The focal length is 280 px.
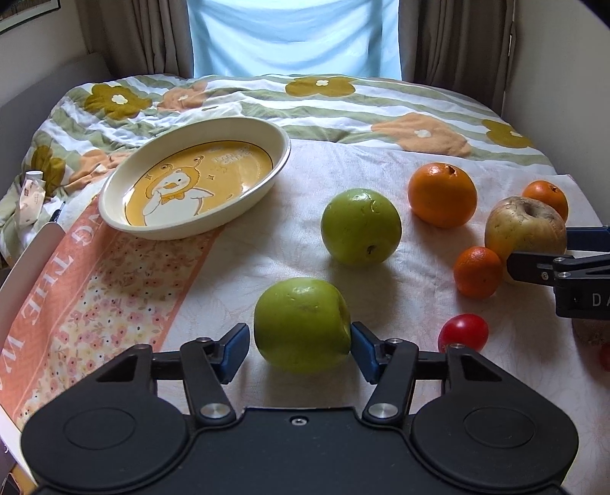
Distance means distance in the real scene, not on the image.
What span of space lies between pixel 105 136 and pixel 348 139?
33.81 inches

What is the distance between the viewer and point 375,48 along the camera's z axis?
111.3cm

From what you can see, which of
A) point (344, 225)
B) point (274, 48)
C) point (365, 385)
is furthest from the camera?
point (274, 48)

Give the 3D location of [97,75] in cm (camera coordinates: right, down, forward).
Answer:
(-109.1, -102.3, 97.5)

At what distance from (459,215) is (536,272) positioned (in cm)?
8.6

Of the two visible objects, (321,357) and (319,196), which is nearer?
(321,357)

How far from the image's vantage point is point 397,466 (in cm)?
4.3

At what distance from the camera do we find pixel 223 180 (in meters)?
0.264

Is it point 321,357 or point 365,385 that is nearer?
point 321,357

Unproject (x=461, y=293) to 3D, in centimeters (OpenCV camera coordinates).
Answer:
(11.5, 2.0, 17.8)

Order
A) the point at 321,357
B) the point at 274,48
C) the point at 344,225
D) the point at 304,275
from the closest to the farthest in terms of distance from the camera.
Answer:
the point at 321,357, the point at 344,225, the point at 304,275, the point at 274,48

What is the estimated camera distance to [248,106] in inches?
32.76

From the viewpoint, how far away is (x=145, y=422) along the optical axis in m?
0.051

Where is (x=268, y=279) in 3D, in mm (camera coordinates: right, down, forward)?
(-21, 10, 196)

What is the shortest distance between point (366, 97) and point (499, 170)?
2.358 feet

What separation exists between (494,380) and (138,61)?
5.770 ft

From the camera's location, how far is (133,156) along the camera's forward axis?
0.274 meters

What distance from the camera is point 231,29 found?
3.564ft

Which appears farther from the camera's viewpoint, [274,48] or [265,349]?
[274,48]

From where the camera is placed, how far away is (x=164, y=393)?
144mm

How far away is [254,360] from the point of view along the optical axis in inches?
6.30

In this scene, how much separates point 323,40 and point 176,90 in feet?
2.530

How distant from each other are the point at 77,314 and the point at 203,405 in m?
0.200
